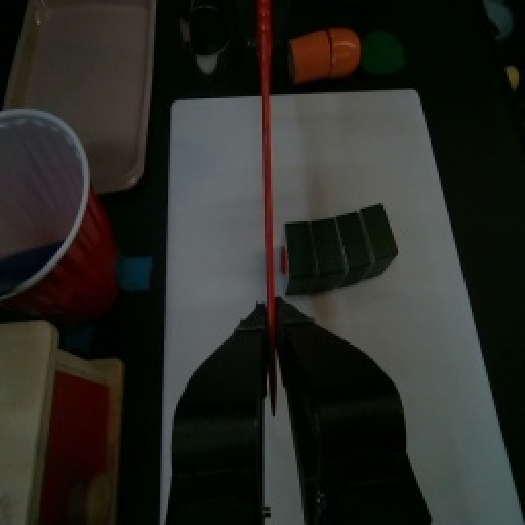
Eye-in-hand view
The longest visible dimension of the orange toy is 0.07 m.
